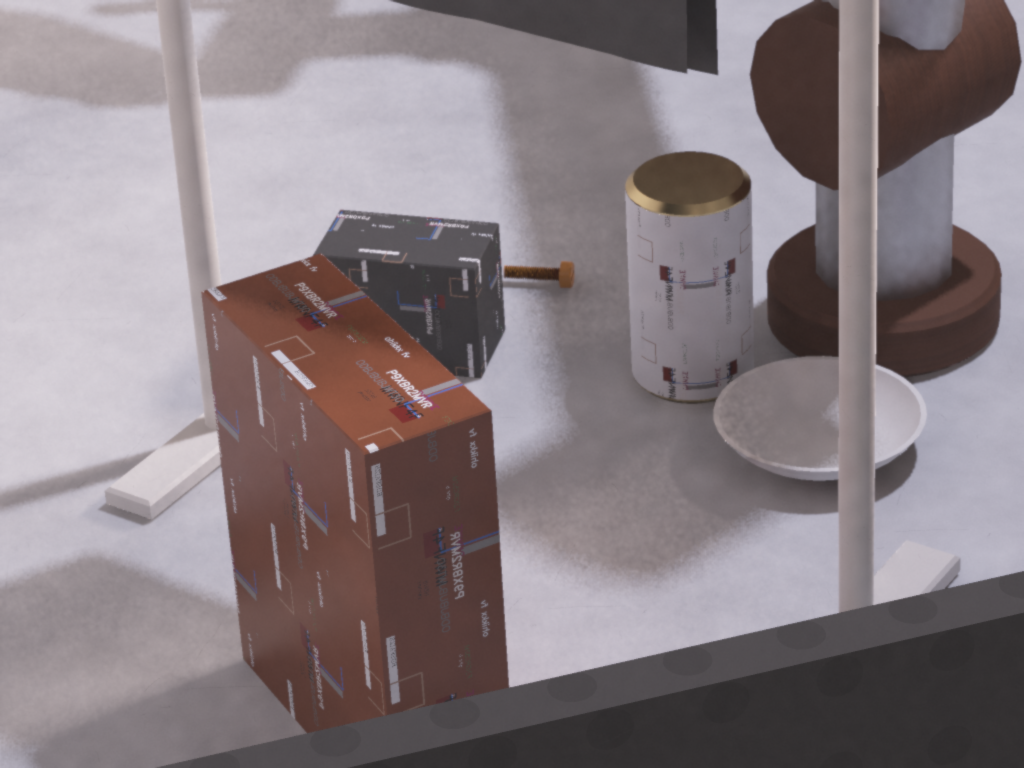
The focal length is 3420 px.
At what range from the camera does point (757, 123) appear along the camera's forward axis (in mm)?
2091

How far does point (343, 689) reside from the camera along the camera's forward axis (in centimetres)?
153.5

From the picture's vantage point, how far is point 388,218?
1.872 metres

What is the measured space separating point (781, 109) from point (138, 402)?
38.2 cm

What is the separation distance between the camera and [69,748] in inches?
63.02

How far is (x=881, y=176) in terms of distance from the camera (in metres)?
1.786

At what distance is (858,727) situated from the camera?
1.047m

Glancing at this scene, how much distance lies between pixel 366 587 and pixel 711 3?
0.300m

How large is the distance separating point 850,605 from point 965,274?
309 mm

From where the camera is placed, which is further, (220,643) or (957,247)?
(957,247)

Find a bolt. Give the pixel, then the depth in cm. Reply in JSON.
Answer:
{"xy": [543, 273], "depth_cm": 193.2}

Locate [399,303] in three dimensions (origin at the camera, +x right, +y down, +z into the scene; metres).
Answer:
(-0.061, -0.043, 1.845)

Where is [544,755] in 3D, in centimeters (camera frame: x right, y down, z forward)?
(1.0, 11.0, 101.6)

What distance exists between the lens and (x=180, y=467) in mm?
1777

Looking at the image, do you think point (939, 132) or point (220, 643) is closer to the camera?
point (220, 643)

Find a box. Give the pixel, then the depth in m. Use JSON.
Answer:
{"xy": [427, 280], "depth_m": 1.832}

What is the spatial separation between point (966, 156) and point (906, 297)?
9.06 inches

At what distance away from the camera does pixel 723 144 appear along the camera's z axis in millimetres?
2070

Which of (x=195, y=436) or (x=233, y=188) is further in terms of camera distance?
(x=233, y=188)
